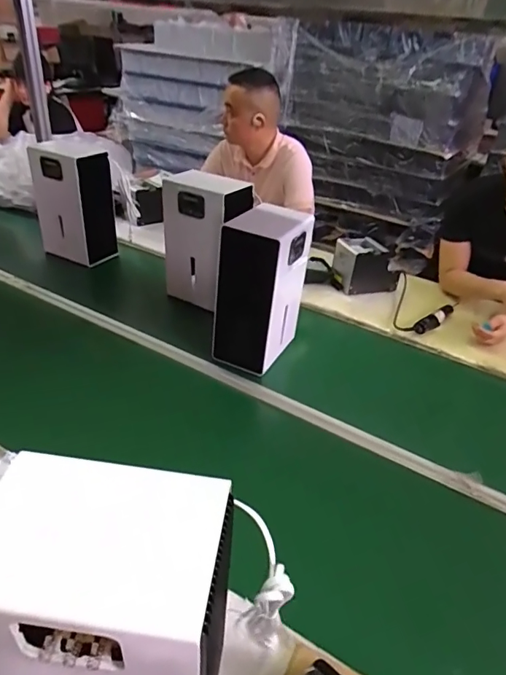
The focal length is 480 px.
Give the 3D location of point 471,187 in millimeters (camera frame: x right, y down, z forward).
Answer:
(759, -521, 1647)

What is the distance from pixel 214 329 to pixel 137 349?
0.681 feet

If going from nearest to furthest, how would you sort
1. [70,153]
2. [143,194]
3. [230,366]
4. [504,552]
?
[504,552] → [230,366] → [70,153] → [143,194]

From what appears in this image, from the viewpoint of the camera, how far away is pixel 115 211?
1.937 m

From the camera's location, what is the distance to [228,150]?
1.894 metres

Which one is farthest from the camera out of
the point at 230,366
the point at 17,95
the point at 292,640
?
the point at 17,95

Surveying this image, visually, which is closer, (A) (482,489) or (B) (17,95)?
(A) (482,489)

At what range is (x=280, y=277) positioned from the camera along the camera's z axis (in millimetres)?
1058

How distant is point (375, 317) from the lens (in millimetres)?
1456

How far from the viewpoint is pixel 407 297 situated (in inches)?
61.11

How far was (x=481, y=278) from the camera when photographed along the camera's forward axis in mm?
1484

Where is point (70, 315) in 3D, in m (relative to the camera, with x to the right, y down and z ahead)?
(-0.512, -0.063, 1.341)

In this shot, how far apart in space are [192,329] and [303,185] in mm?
759

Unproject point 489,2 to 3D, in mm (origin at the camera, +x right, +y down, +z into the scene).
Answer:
(128, -181, 257)

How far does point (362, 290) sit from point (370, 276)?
0.052m

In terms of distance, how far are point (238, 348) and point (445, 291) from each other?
2.777 ft

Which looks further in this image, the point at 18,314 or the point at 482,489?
the point at 18,314

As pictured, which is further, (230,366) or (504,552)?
(230,366)

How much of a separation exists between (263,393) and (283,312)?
20.4 cm

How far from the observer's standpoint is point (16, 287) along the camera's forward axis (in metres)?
1.446

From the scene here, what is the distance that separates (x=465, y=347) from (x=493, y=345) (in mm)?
77

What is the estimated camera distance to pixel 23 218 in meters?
1.946

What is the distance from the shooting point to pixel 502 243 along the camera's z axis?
4.846ft
